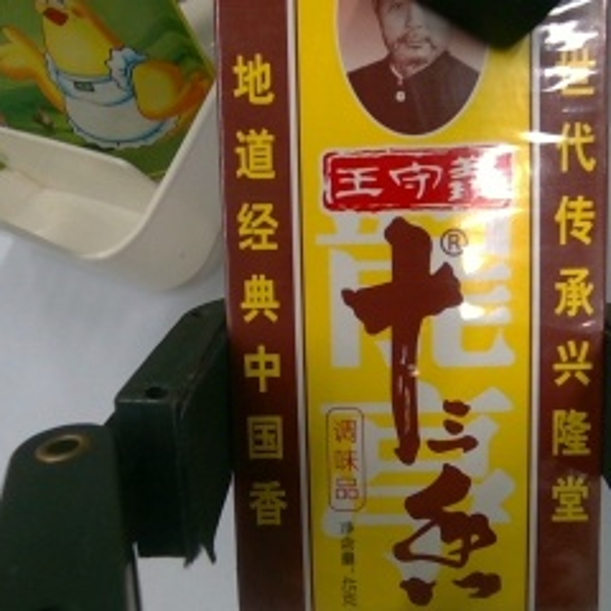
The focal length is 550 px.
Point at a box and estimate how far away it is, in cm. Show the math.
Pixel: (413, 141)
Opposite edges: (227, 305), (604, 305)
Apparent size = 604 - 227 = 377 px
Actual size ≈ 5.3 cm
Depth = focal length * actual size / apparent size = 550 * 5.3 / 377 = 7.7 cm
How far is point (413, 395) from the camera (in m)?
0.078
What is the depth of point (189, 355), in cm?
7.3
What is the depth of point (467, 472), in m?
0.079
